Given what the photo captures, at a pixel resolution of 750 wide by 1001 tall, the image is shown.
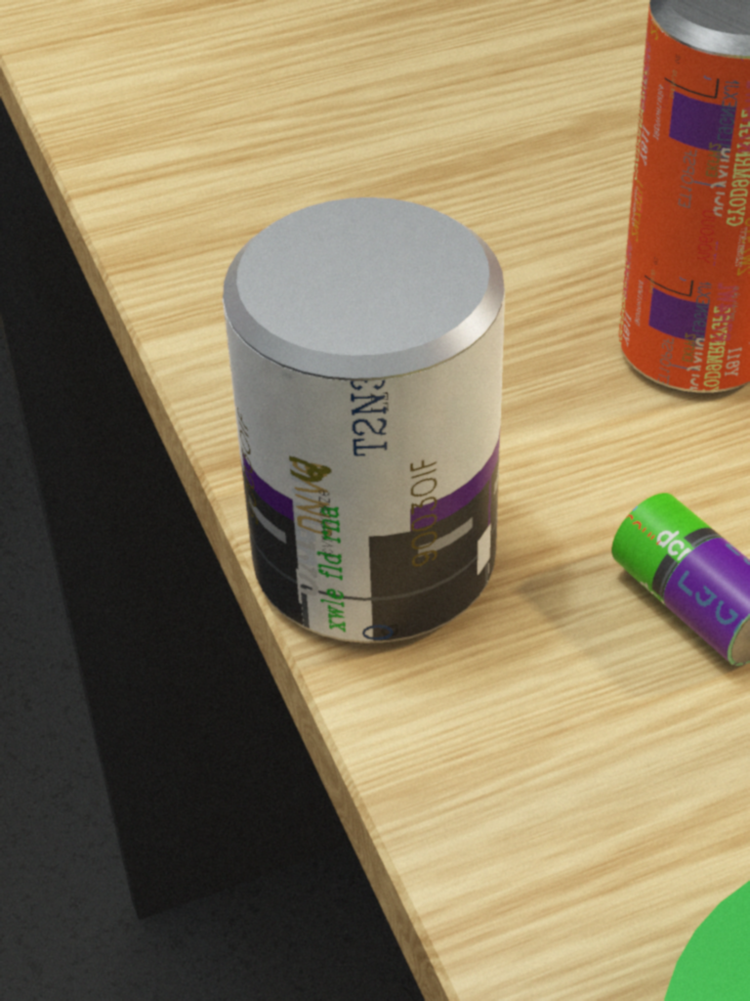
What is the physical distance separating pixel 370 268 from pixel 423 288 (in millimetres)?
16

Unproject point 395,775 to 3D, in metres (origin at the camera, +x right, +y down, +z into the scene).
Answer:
(0.005, 0.075, 0.486)

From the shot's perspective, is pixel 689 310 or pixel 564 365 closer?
pixel 689 310

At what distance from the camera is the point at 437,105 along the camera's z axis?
2.347 ft

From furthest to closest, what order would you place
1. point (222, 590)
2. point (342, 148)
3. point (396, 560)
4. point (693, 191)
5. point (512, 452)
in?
1. point (222, 590)
2. point (342, 148)
3. point (512, 452)
4. point (693, 191)
5. point (396, 560)

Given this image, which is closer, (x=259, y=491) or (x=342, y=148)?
(x=259, y=491)

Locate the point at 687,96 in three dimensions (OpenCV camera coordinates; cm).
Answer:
(9.0, -11.6, 51.1)

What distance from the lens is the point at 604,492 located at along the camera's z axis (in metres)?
0.560

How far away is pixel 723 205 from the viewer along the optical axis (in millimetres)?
532

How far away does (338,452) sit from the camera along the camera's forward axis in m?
0.460

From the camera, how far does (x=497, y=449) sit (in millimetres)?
497

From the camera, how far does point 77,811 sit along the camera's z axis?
1516 millimetres

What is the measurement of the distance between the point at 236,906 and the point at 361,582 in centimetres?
100.6

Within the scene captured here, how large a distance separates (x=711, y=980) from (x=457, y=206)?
340 millimetres

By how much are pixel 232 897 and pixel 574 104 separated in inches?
35.62

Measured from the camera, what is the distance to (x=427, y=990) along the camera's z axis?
1.519ft

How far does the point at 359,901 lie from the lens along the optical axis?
144.7cm
